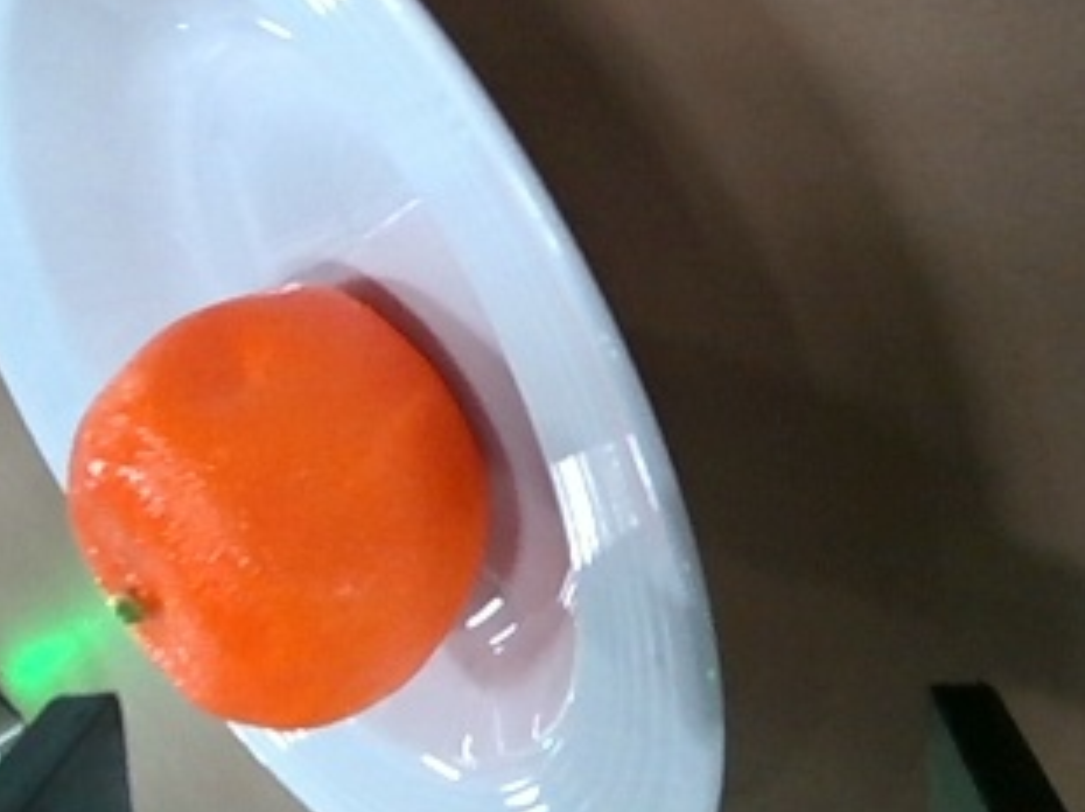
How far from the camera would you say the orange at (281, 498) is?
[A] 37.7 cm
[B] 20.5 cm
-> B
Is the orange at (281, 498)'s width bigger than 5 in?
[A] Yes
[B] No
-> B
